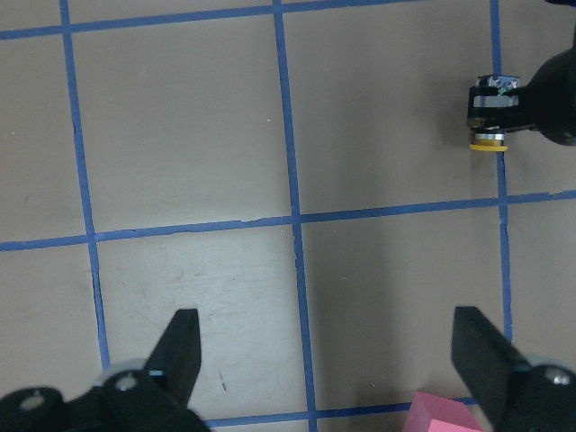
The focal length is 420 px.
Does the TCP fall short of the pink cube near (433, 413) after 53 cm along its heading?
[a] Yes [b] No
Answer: b
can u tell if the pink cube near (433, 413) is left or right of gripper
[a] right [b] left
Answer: a
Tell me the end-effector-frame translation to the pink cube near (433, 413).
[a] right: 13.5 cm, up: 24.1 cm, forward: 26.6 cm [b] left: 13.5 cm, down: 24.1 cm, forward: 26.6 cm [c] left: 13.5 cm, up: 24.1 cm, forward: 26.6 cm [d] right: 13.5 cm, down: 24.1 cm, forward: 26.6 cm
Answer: d
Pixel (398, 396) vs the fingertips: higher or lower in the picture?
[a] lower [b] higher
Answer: a
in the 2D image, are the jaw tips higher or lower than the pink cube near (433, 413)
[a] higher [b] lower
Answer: a
